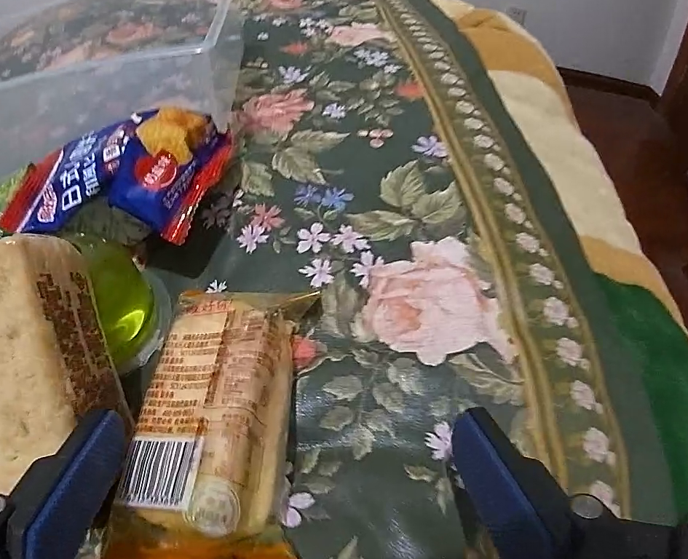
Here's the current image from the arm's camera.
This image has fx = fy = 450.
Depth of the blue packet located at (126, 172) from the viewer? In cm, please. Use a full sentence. The camera is separated from the blue packet located at (126, 172) by 15.4 centimetres.
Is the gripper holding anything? No, its jaws are open and nothing is gripped between them.
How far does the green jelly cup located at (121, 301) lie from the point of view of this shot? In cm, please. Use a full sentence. From the lens, the green jelly cup located at (121, 301) is about 14.8 centimetres away.
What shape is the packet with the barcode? It is an elongated, roughly rectangular shape.
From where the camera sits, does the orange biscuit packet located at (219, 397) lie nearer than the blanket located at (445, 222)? yes
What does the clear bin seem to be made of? It seems to be made of transparent plastic.
